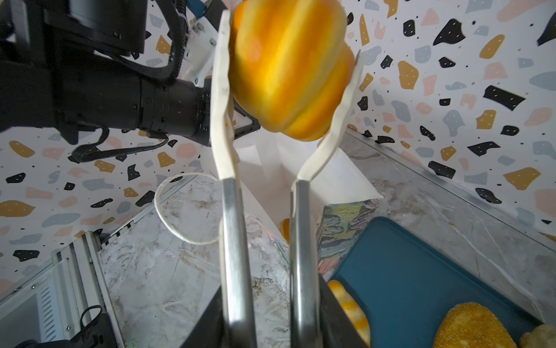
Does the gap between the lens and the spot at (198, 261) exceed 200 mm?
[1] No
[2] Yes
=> 2
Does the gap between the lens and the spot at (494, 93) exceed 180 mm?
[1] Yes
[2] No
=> 1
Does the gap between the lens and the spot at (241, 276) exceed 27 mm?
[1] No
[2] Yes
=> 2
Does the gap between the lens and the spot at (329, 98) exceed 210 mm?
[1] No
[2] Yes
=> 1
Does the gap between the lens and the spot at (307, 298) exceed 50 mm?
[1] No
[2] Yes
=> 2
